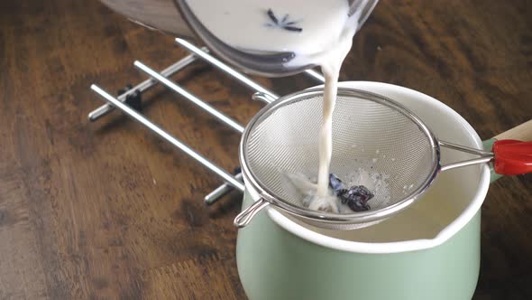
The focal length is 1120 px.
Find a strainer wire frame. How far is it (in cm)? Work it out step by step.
Location: (317, 214)
Opposite edges: (243, 176), (438, 153)
Span in the image = √((438 - 243)² + (176 - 153)²) = 196 px
Physical span ≈ 12.1 cm
Distance = focal length × physical span / span in the image = 1120 × 12.1 / 196 = 69.1 cm
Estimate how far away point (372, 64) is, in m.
0.960
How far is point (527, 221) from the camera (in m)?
0.803
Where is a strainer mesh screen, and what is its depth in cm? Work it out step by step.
Location: (351, 146)
Opposite edges: (246, 143), (432, 152)
Span in the image = √((432 - 246)² + (152 - 143)²) = 186 px
Physical span ≈ 12.8 cm
Distance = focal length × physical span / span in the image = 1120 × 12.8 / 186 = 77.1 cm
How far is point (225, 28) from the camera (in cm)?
63.9
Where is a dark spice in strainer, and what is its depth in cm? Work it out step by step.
Location: (351, 194)
Opposite edges: (329, 180), (370, 207)
Span in the image = √((370 - 329)² + (207 - 180)²) = 49 px
Physical span ≈ 3.3 cm
Distance = focal length × physical span / span in the image = 1120 × 3.3 / 49 = 75.4 cm
